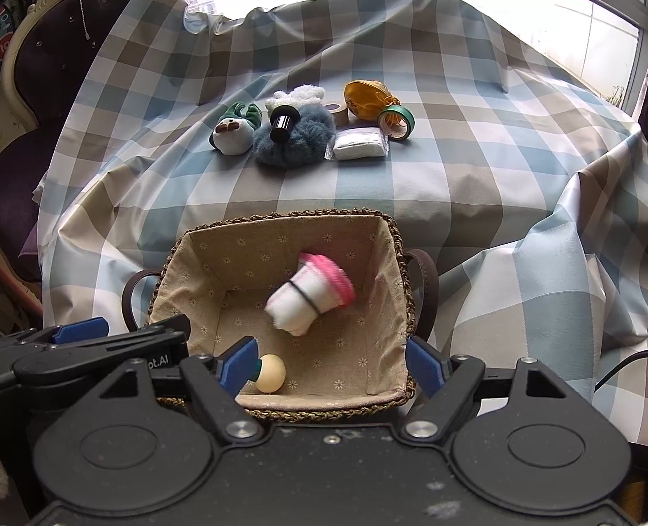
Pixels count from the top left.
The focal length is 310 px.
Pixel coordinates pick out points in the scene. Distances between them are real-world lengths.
Q1. What distance separates the spot at pixel column 330, row 359 from the spot at pixel column 108, row 132?
A1. 63.0 centimetres

Q2. What's the distance to the spot at pixel column 478, row 499 from the camera position?
A2. 3.7 centimetres

Q3. depth of the spot at pixel column 330, row 359
A3. 30.0 centimetres

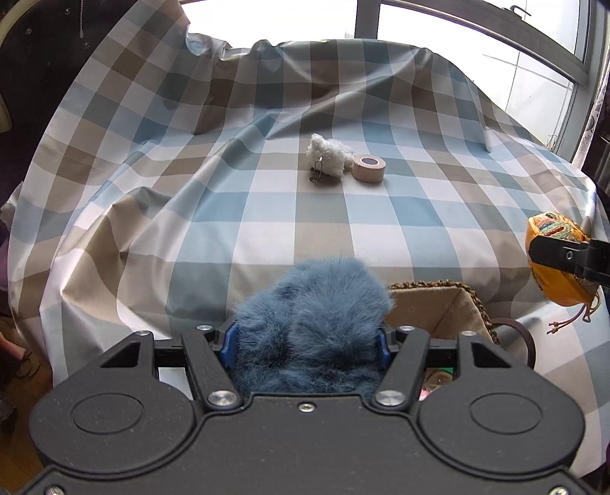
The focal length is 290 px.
Q4. What distance separates the spot at pixel column 188, row 160 from the spot at pixel column 344, row 234?
A4. 30.4 centimetres

Q5. What's the distance to the spot at pixel column 348, row 142 from the camera position?
A5. 49.7 centimetres

Q6. depth of the spot at pixel column 129, row 217
A6. 28.3 centimetres

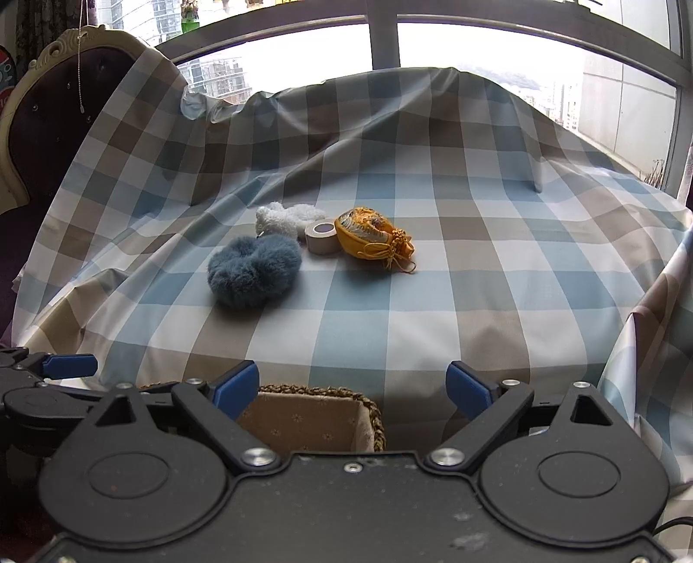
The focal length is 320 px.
Q7. What distance separates the spot at pixel column 409, row 183 from the spot at pixel column 348, row 145?
A7. 12.4 centimetres

Q8. What's the distance to the spot at pixel column 110, row 207 from the camera position?
A8. 49.9 centimetres

Q9. depth of the spot at pixel column 348, row 145
A9. 51.6 centimetres

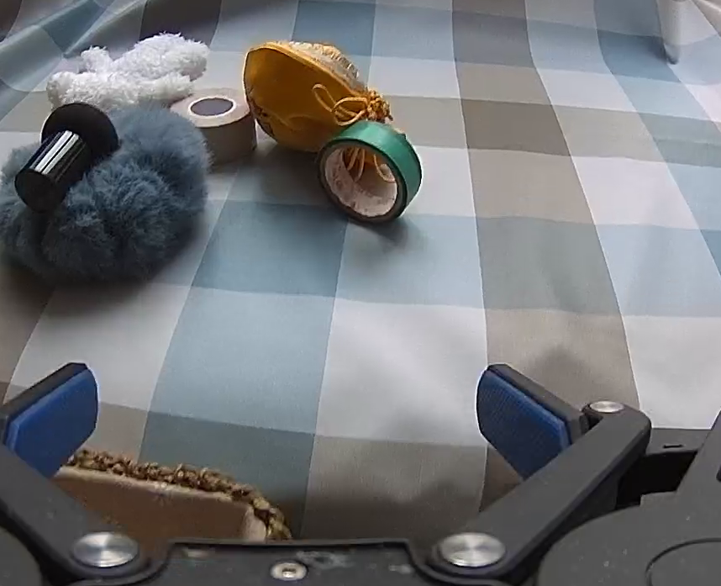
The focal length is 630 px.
Q10. What distance separates the spot at pixel column 348, row 530 from the spot at pixel column 321, row 356?
A10. 6.7 centimetres

Q11. What's the distance to the spot at pixel column 348, row 530 from the camera position?
A11. 21.4 centimetres

Q12. depth of the spot at pixel column 114, row 580
A12. 5.7 centimetres

